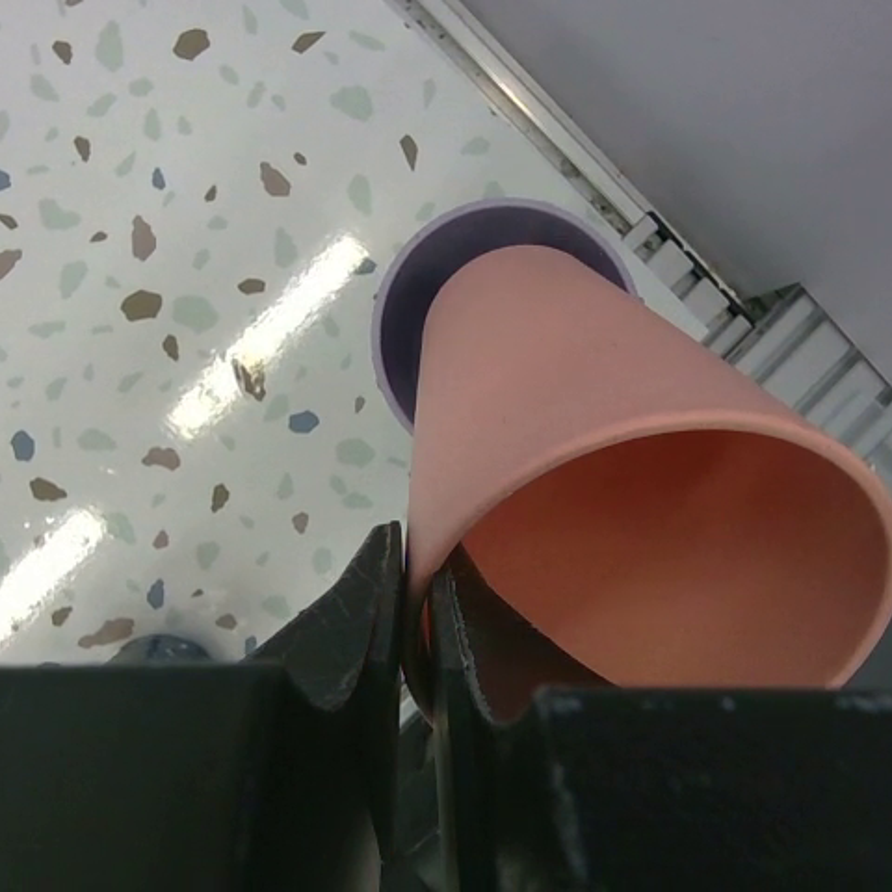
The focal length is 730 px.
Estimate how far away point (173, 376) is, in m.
0.383
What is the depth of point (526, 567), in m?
0.183
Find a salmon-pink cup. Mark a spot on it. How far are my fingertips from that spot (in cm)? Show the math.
Where the fingertips would meet: at (416, 545), depth ≈ 14.9 cm
Salmon-pink cup: at (679, 530), depth ≈ 17.6 cm
Ahead = object depth − fingertip depth = 17.6 − 14.9 = 2.7 cm
Right of the fingertips ≈ 6.3 cm
Down from the fingertips ≈ 0.0 cm
Straight-line distance = √(ahead² + right² + down²) = √(2.7² + 6.3² + 0.0²) = 6.9 cm
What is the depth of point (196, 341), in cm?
38.2
